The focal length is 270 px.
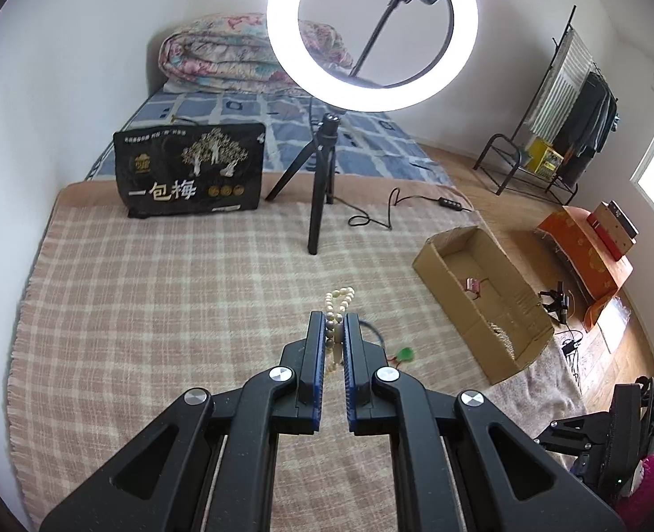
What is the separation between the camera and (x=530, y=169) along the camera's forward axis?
1653mm

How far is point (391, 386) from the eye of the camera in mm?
75

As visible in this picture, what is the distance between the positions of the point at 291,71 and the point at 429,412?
1.063 feet

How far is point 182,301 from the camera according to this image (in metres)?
0.307

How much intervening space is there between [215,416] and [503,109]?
249.5 centimetres

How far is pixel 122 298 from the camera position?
0.914 ft

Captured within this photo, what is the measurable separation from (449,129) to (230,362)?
2120 millimetres

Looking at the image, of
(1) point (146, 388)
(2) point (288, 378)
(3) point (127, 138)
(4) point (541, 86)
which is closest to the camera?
(2) point (288, 378)

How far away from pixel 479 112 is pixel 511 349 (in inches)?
79.77

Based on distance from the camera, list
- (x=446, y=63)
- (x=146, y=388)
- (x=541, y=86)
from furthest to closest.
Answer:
(x=541, y=86) → (x=446, y=63) → (x=146, y=388)

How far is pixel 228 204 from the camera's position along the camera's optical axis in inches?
16.06

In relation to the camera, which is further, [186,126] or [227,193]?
[227,193]

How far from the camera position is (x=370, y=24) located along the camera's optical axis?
1054 millimetres

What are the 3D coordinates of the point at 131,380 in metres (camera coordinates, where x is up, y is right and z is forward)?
(-0.128, -0.214, 0.225)

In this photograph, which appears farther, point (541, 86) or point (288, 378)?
point (541, 86)

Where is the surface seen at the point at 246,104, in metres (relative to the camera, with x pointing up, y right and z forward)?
(0.537, -0.273, 0.778)

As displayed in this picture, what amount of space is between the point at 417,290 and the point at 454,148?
1.972 metres

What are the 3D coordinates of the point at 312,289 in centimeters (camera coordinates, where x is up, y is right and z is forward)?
(-3.2, -1.9, 37.2)

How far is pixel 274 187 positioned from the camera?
17.99 inches

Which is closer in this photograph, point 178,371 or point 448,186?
point 178,371

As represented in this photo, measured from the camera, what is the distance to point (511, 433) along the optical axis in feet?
0.160

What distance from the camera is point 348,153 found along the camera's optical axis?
69.6 centimetres

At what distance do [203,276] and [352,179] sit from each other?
0.381 metres
